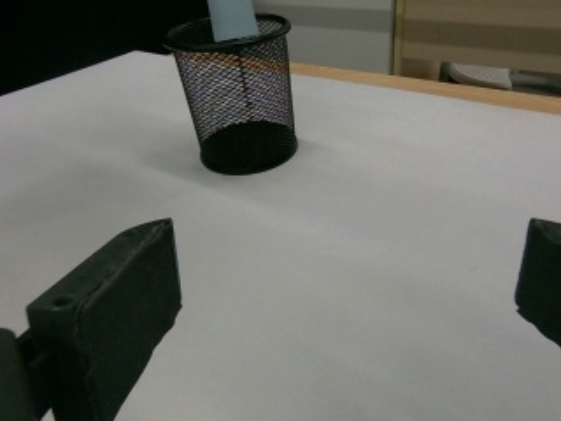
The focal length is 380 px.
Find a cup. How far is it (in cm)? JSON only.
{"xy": [241, 97], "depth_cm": 26.2}
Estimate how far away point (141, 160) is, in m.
0.326
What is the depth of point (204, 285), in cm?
20.8
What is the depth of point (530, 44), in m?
1.199
